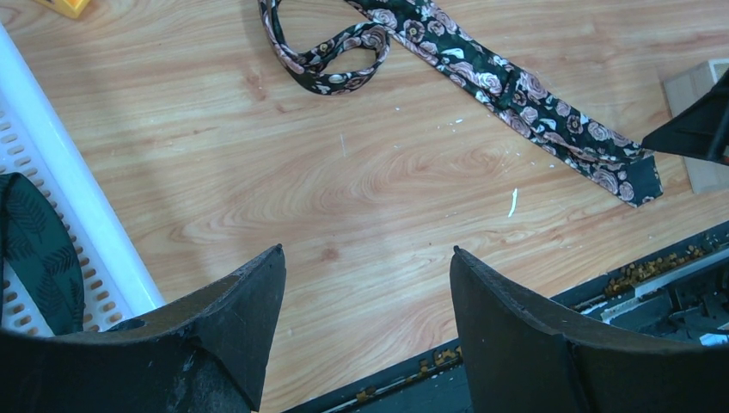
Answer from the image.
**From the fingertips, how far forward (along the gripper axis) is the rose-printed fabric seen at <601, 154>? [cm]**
about 25.1 cm

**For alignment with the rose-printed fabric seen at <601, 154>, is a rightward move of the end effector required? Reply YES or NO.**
YES

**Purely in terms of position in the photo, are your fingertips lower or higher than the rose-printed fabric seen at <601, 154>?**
lower

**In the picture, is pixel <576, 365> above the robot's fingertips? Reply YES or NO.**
NO

